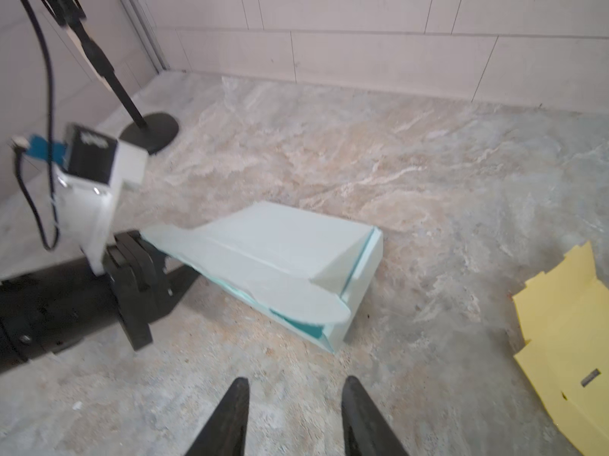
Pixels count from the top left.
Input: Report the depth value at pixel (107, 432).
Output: roughly 22.3 cm
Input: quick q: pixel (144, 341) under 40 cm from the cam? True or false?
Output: true
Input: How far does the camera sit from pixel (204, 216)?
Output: roughly 36.4 cm
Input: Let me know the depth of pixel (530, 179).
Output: roughly 33.7 cm
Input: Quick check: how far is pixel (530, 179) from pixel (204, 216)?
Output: roughly 42.5 cm
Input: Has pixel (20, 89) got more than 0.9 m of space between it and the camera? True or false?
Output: false
